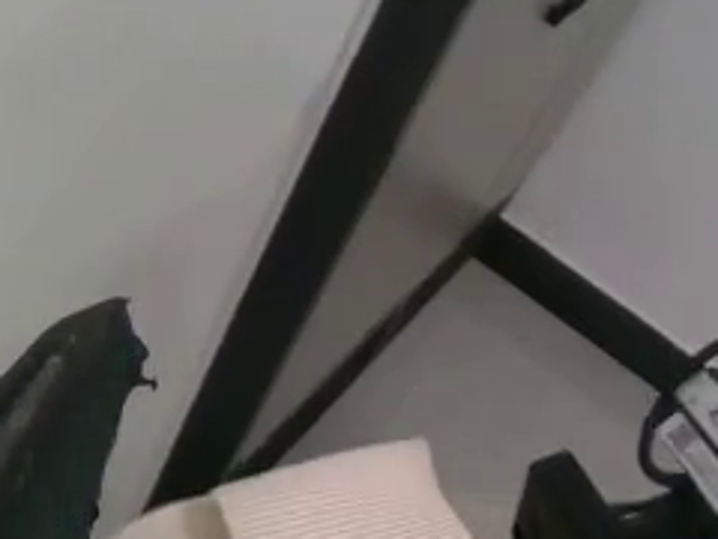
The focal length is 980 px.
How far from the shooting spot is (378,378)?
1.264 meters

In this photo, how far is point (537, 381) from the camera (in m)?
1.345

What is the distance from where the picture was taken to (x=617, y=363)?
1408 millimetres

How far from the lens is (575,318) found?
1434 mm

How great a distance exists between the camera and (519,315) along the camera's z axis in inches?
56.83
